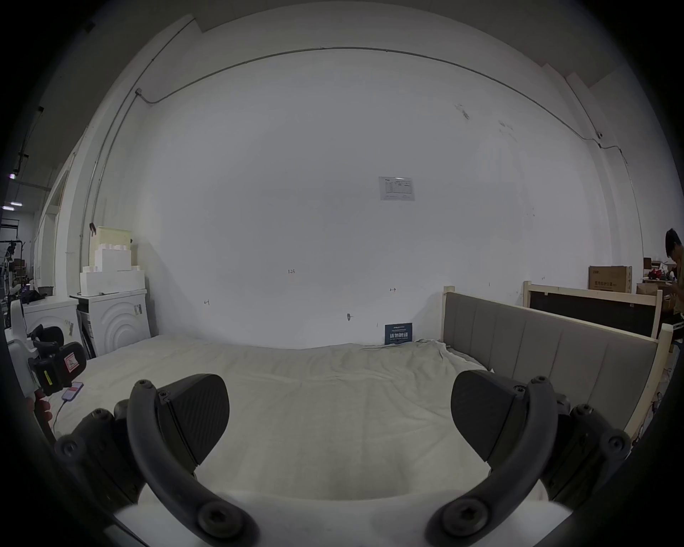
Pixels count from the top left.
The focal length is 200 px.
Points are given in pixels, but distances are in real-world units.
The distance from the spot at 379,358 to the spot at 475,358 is 46 cm.
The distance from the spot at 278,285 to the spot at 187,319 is 81 cm.
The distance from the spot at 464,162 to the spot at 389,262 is 99 cm.
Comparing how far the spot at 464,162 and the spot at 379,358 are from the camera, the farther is the spot at 464,162.
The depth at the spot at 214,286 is 118 cm.
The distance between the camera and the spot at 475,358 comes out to 71 cm.
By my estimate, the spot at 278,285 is 119 cm from the camera.
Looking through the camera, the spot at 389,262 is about 120 cm away.
